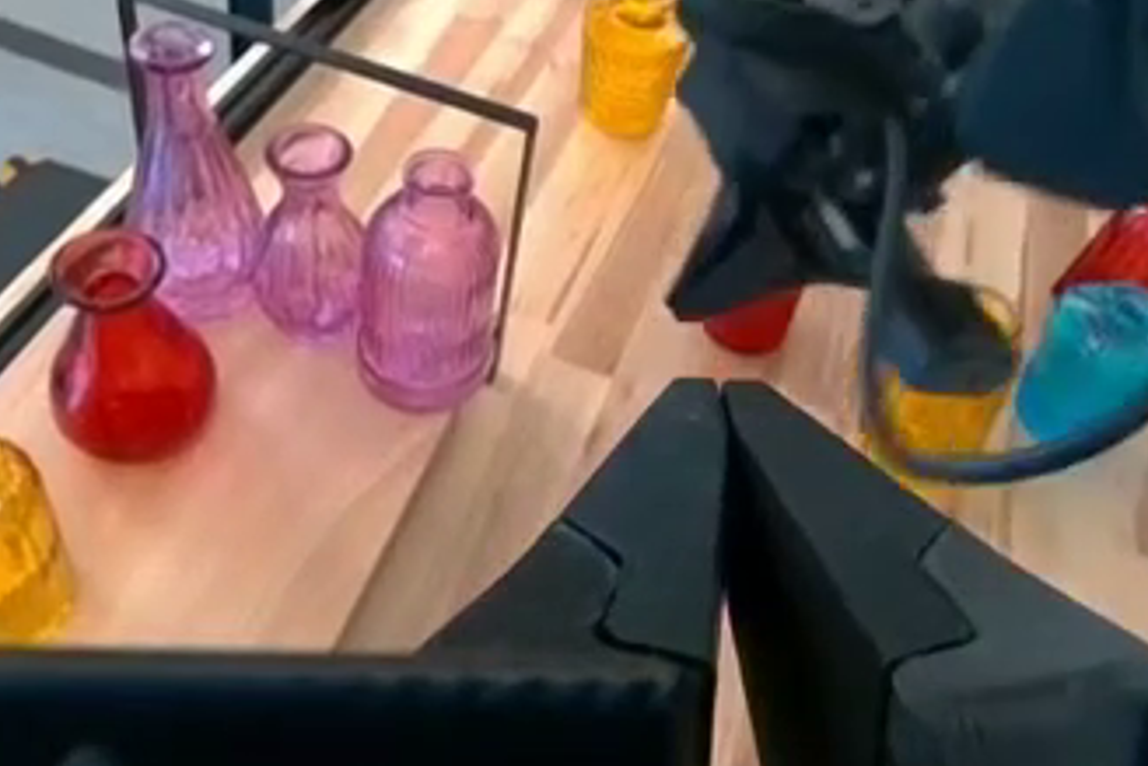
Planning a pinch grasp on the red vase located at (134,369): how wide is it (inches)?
~2.2 in.

